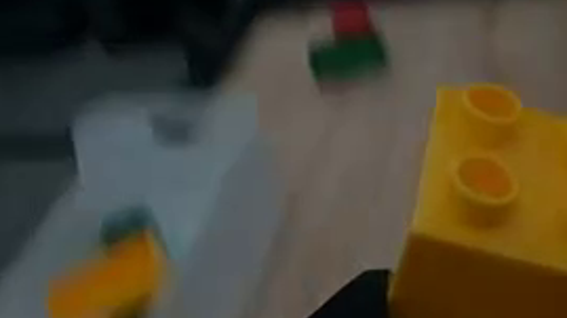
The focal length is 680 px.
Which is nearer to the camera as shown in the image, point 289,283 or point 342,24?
point 289,283

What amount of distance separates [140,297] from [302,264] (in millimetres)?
100

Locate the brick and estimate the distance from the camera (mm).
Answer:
[525, 220], 82 mm

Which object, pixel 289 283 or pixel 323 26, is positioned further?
pixel 323 26

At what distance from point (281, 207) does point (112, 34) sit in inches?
94.33

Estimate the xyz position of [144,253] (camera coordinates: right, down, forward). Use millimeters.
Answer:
(-77, 55, 419)

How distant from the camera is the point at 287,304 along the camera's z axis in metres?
0.426

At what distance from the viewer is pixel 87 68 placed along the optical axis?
2778 millimetres

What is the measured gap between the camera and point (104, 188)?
513mm

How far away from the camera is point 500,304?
0.085 meters

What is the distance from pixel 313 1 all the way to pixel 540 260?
63.8 centimetres

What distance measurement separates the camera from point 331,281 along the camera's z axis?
0.427m

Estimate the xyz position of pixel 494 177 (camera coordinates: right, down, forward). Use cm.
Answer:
(2.6, 0.2, 8.3)

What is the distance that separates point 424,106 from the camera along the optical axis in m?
0.518

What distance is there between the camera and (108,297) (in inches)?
16.07

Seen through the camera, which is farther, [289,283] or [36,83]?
[36,83]

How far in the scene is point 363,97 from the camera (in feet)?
1.826

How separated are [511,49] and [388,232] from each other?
0.659 ft
